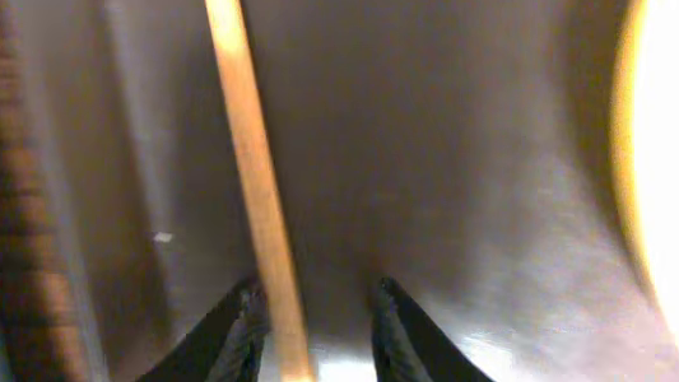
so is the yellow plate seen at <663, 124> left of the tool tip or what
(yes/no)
no
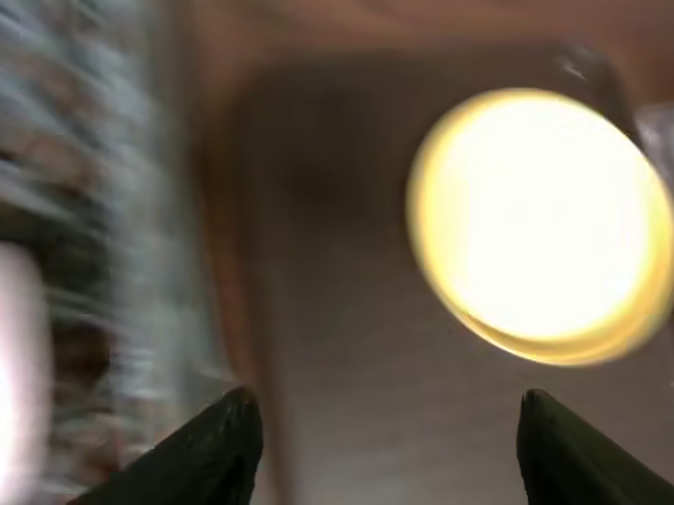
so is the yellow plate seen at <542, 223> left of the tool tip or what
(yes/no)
no
